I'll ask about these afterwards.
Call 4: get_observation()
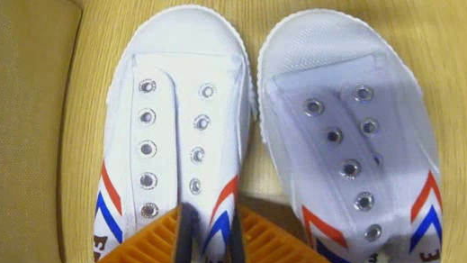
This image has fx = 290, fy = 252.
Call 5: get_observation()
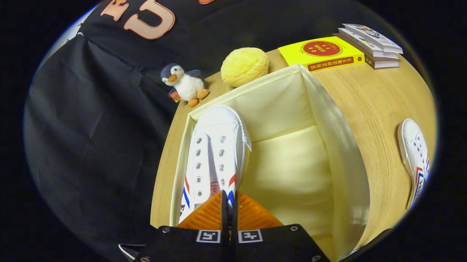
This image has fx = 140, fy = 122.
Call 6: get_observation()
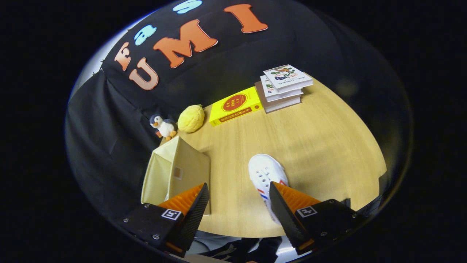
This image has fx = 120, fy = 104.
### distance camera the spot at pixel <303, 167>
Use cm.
About 28.1 cm.

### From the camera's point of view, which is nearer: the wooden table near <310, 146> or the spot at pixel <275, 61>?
Pretty sure it's the wooden table near <310, 146>.

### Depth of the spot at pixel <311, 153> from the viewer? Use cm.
Its depth is about 29.0 cm.

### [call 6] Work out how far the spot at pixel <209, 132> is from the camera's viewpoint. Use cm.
That's 59.8 cm.

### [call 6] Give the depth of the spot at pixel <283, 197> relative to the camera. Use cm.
Looks like 9.7 cm.

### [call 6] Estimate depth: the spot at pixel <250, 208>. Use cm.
Close to 27.4 cm.

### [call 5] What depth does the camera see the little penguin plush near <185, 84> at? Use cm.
Maybe 53.7 cm.

